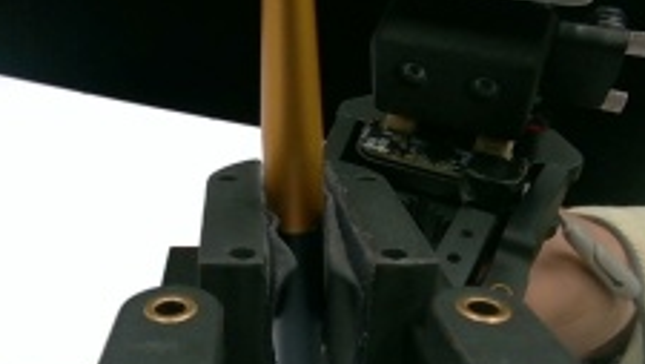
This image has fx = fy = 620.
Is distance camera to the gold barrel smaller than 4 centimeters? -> No
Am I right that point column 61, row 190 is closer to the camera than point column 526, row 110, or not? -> No
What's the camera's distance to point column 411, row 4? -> 18.1 centimeters
